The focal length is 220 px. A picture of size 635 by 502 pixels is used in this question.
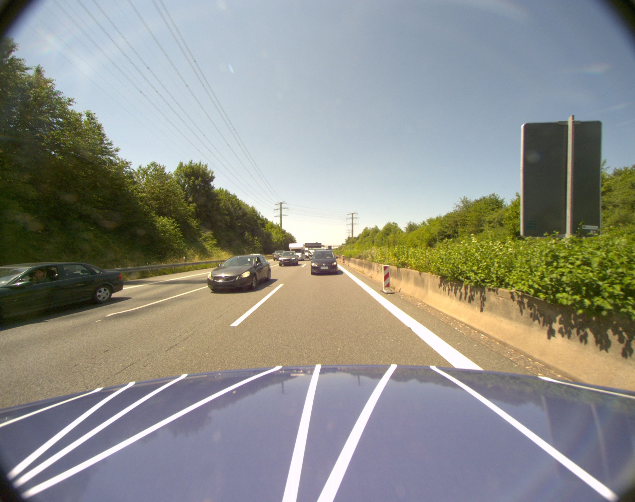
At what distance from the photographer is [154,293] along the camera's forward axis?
391 inches

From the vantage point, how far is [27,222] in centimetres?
1464

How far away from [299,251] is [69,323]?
1347 inches

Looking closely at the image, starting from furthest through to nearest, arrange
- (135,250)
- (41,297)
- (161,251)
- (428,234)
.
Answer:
(428,234) → (161,251) → (135,250) → (41,297)

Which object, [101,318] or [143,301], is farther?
[143,301]

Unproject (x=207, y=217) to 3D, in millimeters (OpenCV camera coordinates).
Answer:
(-22373, -7223, 44953)

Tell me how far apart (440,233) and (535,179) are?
5054 cm

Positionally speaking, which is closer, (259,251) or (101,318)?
(101,318)

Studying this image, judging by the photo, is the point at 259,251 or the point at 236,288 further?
the point at 259,251

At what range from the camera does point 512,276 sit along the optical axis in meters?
3.32

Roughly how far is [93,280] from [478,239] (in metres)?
42.7

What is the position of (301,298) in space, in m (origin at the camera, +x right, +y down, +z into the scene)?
(-0.63, 1.61, 8.04)

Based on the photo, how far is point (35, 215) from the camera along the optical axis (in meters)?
15.4

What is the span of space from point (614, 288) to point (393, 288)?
20.9 feet

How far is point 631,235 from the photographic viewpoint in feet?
59.7

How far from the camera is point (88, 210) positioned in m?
16.2

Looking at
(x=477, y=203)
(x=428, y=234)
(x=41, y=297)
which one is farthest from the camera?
(x=428, y=234)

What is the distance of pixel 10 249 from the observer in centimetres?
1296

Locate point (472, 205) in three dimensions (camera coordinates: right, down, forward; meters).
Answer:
(29.93, -9.30, 43.33)

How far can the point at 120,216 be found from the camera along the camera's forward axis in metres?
21.5

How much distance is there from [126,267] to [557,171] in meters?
23.4

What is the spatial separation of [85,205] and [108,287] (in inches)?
592

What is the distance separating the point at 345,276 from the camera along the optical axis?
13.7 m
